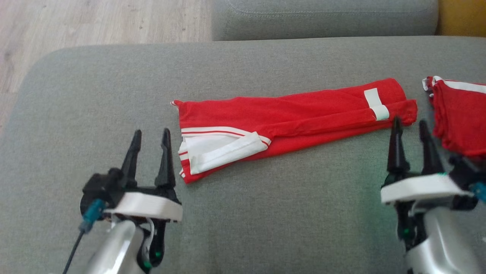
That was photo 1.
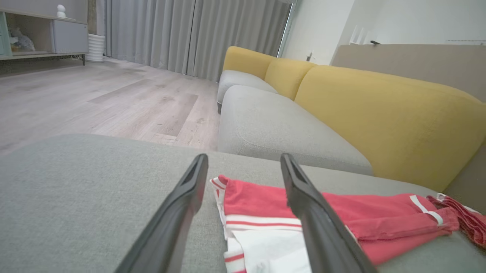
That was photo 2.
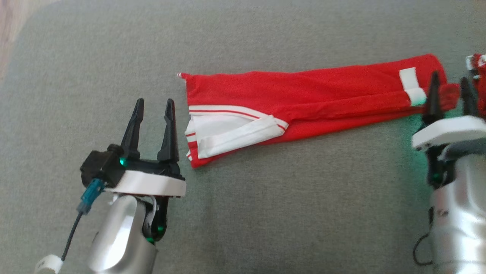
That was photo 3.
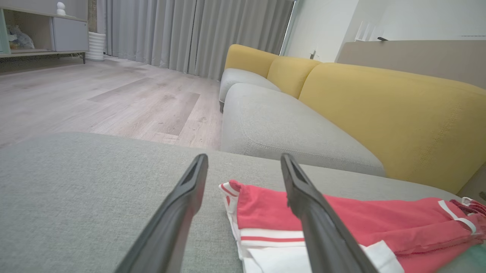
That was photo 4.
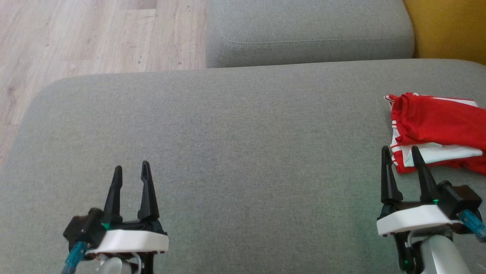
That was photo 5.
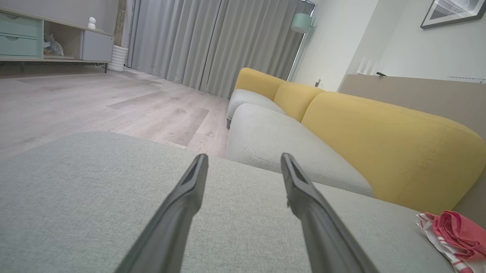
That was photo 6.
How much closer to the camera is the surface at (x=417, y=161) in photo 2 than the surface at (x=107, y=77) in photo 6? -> 165.4 centimeters
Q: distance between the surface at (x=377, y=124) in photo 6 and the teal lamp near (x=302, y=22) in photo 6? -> About 261.2 centimeters
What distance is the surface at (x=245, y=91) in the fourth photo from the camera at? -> About 113.1 centimeters
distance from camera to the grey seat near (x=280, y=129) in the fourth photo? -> About 63.4 centimeters
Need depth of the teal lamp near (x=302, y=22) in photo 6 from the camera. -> About 276.5 centimeters
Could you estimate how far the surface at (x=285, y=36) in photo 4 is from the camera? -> About 321.3 centimeters
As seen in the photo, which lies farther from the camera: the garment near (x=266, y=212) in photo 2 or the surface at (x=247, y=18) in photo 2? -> The surface at (x=247, y=18) in photo 2
